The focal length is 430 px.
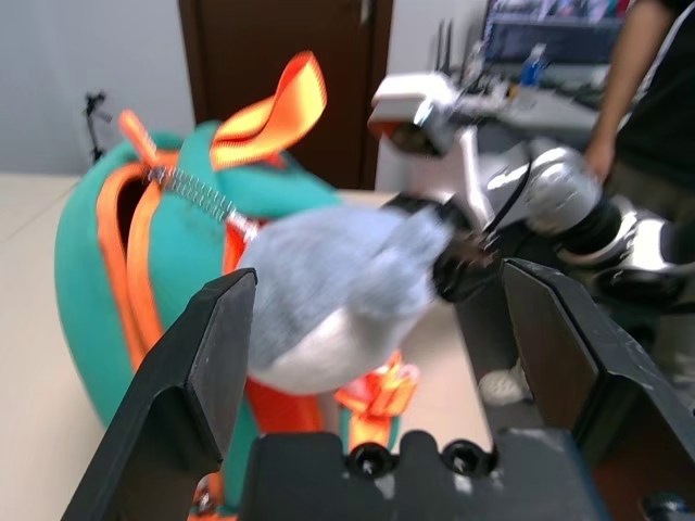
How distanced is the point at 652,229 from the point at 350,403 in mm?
327

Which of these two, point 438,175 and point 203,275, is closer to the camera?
point 203,275

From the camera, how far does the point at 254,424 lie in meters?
0.20

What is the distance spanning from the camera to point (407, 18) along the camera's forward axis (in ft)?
6.13

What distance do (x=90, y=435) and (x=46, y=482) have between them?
0.04 metres

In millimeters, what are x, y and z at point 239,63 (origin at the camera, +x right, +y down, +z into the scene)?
(-518, -954, 2028)

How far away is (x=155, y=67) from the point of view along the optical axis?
2052 mm

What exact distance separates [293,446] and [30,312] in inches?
20.03

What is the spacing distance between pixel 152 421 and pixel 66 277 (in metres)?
0.15

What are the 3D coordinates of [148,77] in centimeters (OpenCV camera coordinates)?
(-97.8, -91.2, 207.9)

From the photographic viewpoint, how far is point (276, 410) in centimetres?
20.6

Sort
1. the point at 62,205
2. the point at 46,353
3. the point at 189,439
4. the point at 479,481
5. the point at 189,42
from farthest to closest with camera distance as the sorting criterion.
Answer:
the point at 189,42 > the point at 62,205 > the point at 46,353 > the point at 189,439 > the point at 479,481

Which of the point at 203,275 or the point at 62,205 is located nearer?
the point at 203,275

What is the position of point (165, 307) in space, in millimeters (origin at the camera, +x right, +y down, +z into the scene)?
(-76, 18, 178)

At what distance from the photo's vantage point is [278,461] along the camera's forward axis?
0.215ft

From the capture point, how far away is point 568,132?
4.642 feet

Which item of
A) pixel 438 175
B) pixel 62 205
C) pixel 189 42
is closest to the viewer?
pixel 438 175

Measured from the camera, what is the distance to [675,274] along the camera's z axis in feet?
1.22

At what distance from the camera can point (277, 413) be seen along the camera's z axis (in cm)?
20.7

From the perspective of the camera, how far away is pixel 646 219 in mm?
391

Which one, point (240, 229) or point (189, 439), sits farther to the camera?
point (240, 229)

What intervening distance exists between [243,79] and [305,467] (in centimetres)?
226.3

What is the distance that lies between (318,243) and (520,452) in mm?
98
